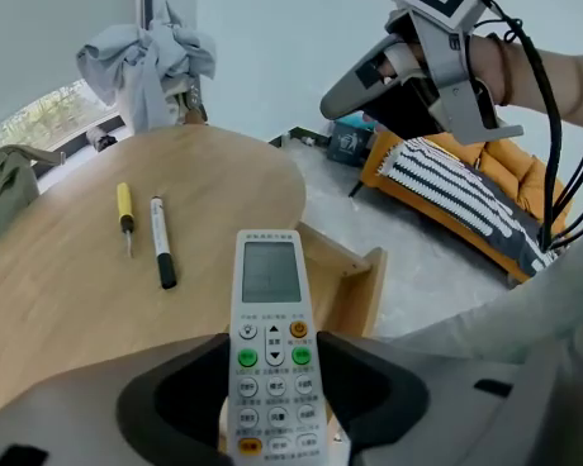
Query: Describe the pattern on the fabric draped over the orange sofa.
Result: The fabric has dark and white stripes.
Query: So how far away from us is the point at (436, 231) in this picture?
Result: 1.065 m.
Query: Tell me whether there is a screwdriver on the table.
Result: Yes, there is a screwdriver with a yellow handle on the table.
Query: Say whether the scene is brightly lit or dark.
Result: The scene is brightly lit.
Query: I'd like the distance from the camera to the white remote near (271, 299).
Result: Approximately 0.098 m.
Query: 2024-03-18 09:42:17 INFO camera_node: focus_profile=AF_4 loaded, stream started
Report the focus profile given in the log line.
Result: The focus profile is AF_4.
